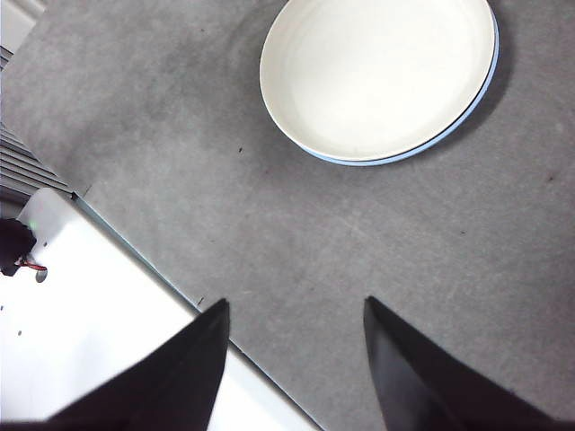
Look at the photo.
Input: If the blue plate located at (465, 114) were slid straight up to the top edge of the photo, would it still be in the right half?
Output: yes
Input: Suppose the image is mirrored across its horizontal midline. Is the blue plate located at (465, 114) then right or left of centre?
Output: right
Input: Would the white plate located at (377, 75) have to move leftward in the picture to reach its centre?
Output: yes
